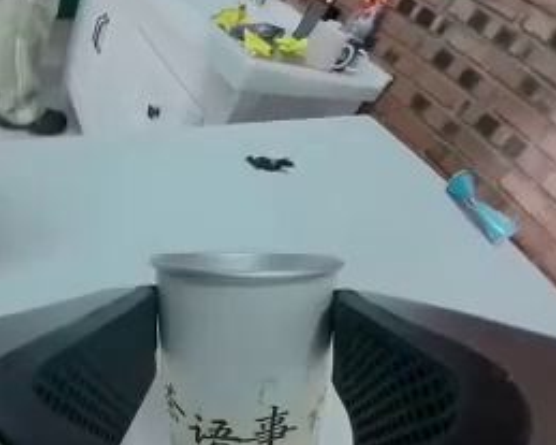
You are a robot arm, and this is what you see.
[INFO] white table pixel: 48,216
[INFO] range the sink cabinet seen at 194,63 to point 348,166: 33 centimetres.
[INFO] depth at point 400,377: 7 centimetres.
